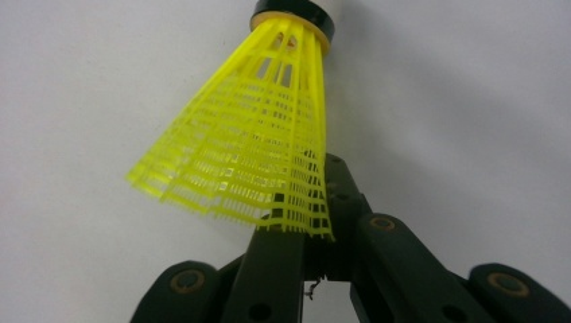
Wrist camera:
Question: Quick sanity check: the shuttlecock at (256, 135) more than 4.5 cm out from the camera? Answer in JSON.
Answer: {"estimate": true}

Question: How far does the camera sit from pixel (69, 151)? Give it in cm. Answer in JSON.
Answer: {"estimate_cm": 13.2}

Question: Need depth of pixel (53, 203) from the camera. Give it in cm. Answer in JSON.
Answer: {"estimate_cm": 13.5}

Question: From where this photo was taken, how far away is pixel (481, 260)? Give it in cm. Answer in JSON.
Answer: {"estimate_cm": 11.9}

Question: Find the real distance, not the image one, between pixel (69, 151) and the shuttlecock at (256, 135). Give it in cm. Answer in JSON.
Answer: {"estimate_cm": 11.0}

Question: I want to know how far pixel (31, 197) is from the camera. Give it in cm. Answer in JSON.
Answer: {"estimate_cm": 13.6}

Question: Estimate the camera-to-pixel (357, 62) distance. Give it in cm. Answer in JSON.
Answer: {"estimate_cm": 11.6}

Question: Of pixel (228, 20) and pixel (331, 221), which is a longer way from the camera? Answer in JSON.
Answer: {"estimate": "pixel (228, 20)"}

